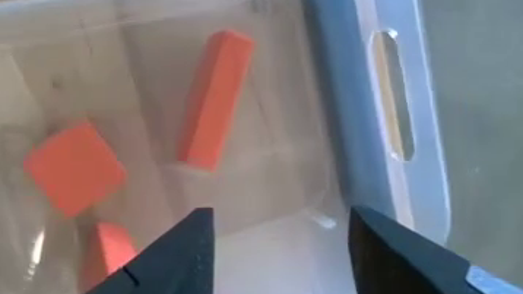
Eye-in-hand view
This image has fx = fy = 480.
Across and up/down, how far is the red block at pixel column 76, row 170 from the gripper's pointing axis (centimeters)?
It's 7.7 cm to the left and 2.0 cm down.
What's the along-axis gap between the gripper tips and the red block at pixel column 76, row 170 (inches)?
3.1 in forward.
